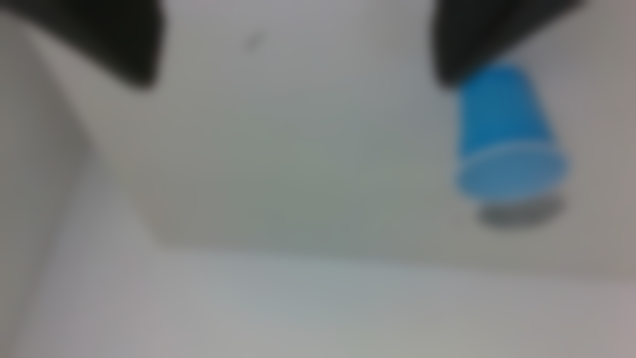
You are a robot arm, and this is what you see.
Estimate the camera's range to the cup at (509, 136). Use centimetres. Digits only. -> 27.2
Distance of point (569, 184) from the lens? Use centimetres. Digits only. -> 43.5
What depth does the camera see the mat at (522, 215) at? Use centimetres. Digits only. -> 48.9
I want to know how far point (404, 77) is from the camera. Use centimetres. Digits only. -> 33.0
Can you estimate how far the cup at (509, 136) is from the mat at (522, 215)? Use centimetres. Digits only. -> 25.0
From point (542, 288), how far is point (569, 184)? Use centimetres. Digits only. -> 24.5
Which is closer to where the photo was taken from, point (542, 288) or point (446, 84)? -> point (446, 84)
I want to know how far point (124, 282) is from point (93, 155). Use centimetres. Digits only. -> 23.4
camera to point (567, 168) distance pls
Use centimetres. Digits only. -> 28.3
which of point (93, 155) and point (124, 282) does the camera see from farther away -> point (93, 155)
